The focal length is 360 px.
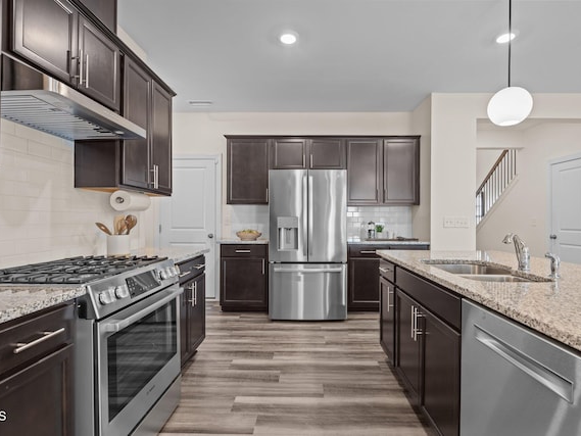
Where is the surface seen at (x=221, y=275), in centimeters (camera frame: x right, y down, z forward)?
(-89, 73, 467)

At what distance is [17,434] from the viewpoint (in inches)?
44.4

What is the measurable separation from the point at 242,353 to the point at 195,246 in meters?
2.38

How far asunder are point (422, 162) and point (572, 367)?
4.29 m

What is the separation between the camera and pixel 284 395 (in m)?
2.49

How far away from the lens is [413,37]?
3146 millimetres

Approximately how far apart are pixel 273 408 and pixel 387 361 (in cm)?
118

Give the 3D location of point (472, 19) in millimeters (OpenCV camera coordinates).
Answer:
(1460, -1590, 2867)

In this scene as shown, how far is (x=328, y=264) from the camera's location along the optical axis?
4.35 metres

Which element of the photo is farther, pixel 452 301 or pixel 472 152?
pixel 472 152

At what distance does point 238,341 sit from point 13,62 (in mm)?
2864

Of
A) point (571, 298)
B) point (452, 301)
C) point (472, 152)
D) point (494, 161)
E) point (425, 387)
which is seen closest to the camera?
point (571, 298)

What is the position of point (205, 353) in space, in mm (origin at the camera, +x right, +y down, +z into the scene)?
(-758, 1218, 3264)

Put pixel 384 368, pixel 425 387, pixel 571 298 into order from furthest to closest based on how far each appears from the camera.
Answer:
pixel 384 368, pixel 425 387, pixel 571 298

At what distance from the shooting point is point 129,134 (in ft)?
7.46

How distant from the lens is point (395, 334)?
8.64 ft

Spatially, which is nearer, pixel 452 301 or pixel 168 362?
pixel 452 301

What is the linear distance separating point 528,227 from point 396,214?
279cm

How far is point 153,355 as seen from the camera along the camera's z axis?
6.64 ft

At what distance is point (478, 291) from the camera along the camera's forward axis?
1.38 meters

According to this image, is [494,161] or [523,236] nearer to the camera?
[523,236]

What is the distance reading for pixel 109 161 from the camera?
2.47m

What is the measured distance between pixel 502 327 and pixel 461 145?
3.78 m
